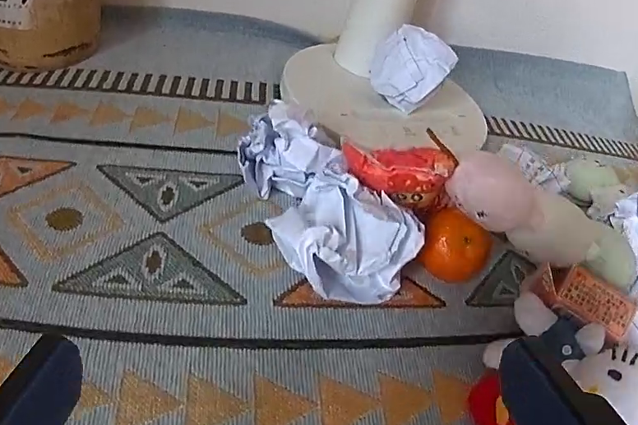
[INFO] the orange carton at (589, 298) depth from viewpoint: 190 millimeters
[INFO] the red snack bag at (395, 167) depth from viewpoint: 217 millimeters
[INFO] the paper ball at (412, 68) depth from viewpoint: 316 millimeters
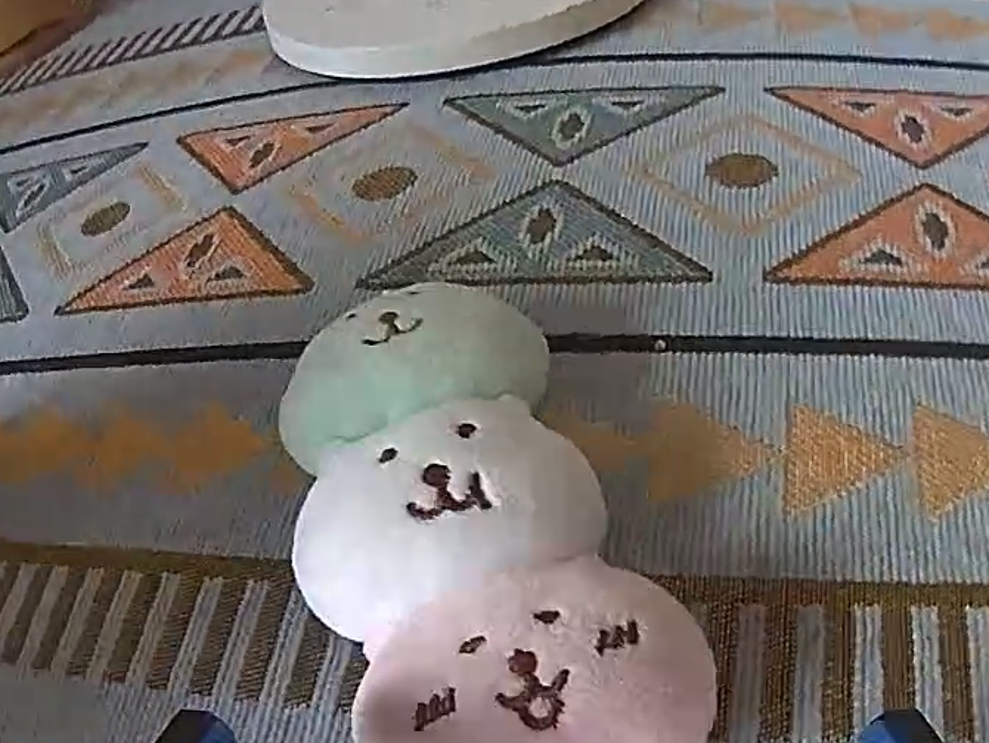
[INFO] the dango plush at (473, 556) depth from viewpoint: 137 millimeters
